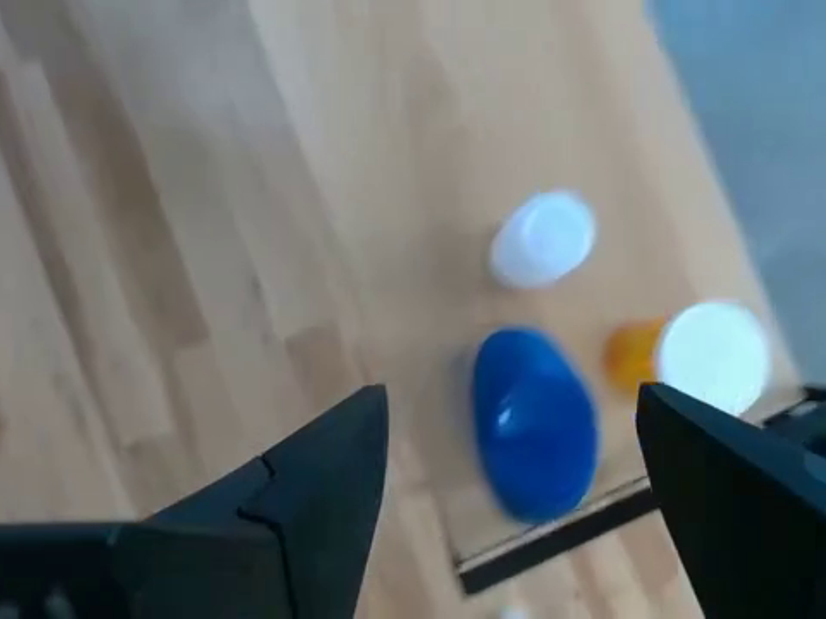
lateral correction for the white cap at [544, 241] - right
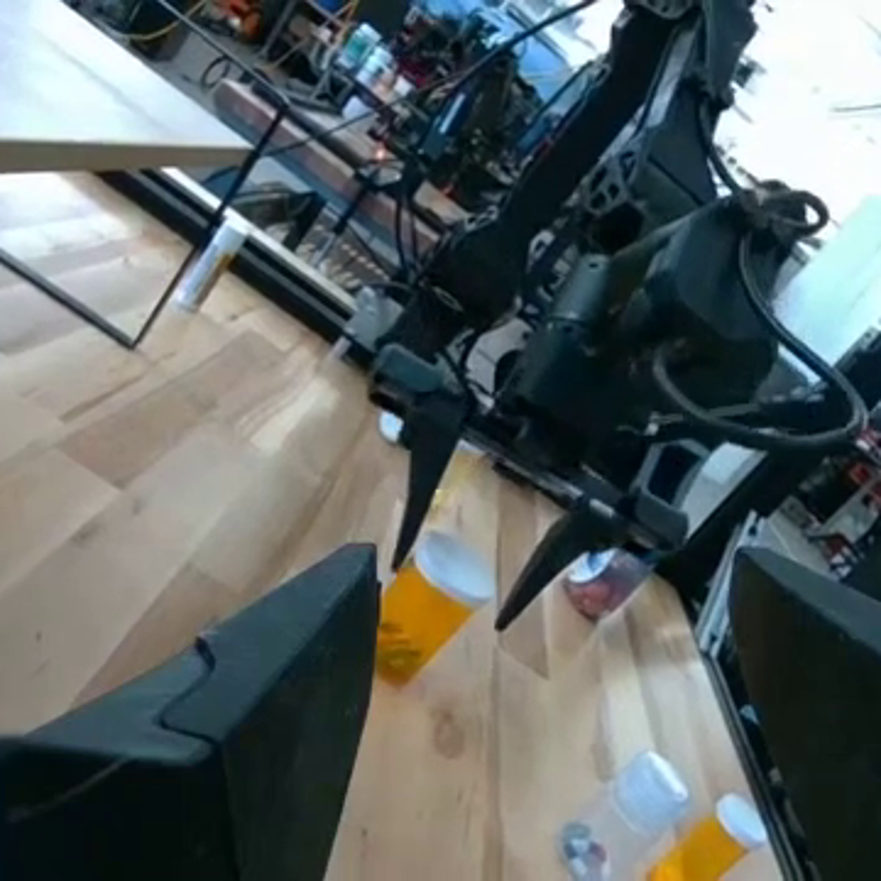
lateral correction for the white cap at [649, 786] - right
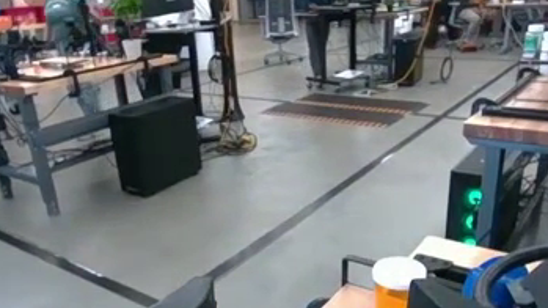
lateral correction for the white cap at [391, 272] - right
